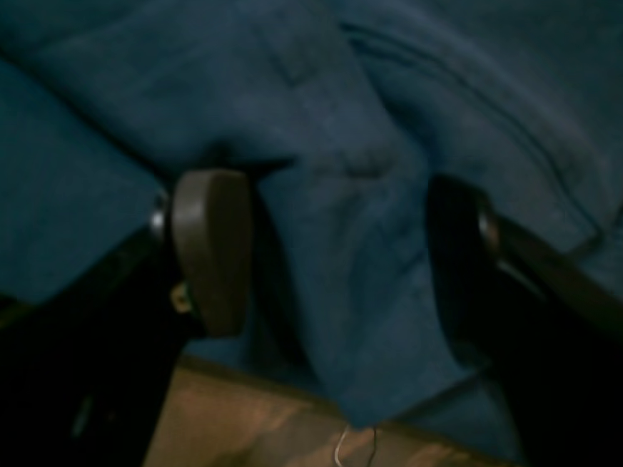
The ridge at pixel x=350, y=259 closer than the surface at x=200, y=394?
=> yep
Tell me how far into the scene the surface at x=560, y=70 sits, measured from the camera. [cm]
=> about 11.5 centimeters
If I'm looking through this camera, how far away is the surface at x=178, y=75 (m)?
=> about 0.093 meters
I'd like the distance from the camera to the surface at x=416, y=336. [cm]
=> about 10.0 centimeters
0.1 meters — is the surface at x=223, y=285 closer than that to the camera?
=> yep
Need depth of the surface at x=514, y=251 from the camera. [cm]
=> about 7.1 centimeters
